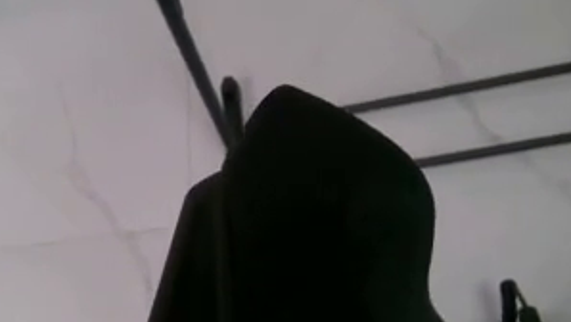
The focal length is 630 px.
Q: Please compute the straight-line distance between point (449, 298) and point (493, 96).
A) 0.28 m
B) 0.60 m
C) 0.41 m
A: C)
Q: Please report the distance between the lens and point (449, 298).
A) 1.09 m
B) 0.28 m
C) 0.55 m
A: A)
Q: Depth of point (169, 94) from the viewer?
A) 0.80 m
B) 0.48 m
C) 2.29 m
D) 1.35 m
A: D)
